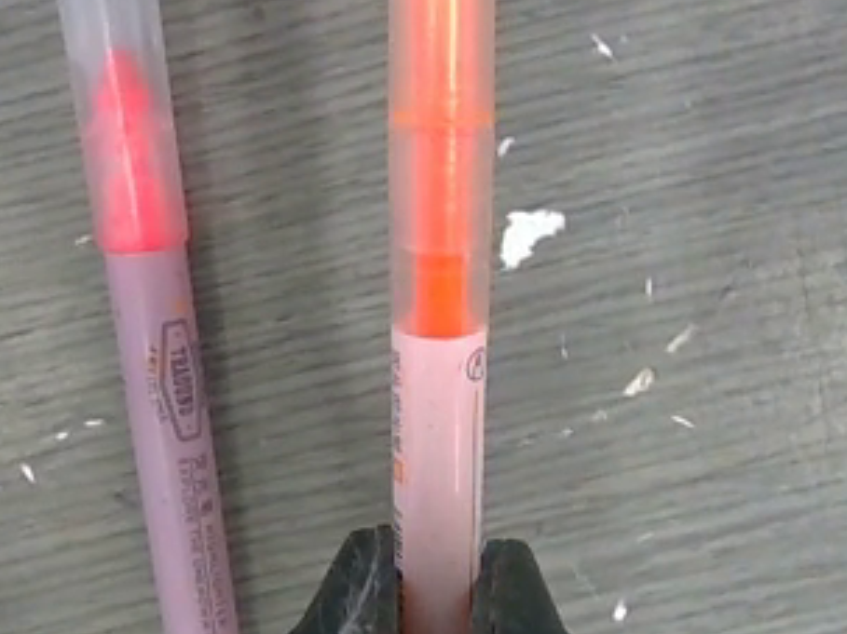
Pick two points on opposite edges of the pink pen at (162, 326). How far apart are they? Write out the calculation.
True size ≈ 1.1 cm
Opposite edges: (116, 333), (196, 322)
Apparent size = √((196 − 116)² + (333 − 322)²) = 81 px
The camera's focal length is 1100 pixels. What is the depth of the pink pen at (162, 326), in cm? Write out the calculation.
Distance from the camera = focal length × true size / apparent size = 1100 × 1.1 / 81 = 14.9 cm
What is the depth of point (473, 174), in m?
0.105
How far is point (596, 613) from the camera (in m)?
0.177
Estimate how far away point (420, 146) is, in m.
0.103
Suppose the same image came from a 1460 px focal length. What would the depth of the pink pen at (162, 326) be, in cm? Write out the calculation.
Distance from the camera = focal length × true size / apparent size = 1460 × 1.1 / 81 = 19.8 cm
